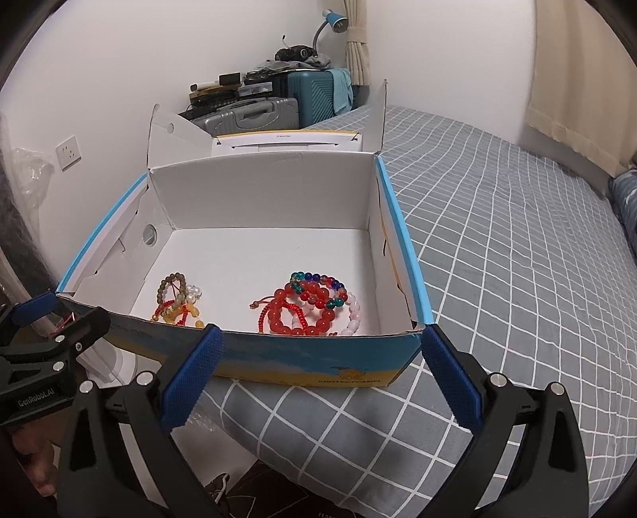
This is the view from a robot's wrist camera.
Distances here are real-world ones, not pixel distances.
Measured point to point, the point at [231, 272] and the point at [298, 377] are 0.18m apart.
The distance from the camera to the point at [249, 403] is 0.19m.
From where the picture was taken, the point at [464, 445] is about 0.15m away.
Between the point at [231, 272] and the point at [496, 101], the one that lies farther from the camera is the point at [496, 101].
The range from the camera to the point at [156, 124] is 0.28m.
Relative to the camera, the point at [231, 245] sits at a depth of 0.34m.
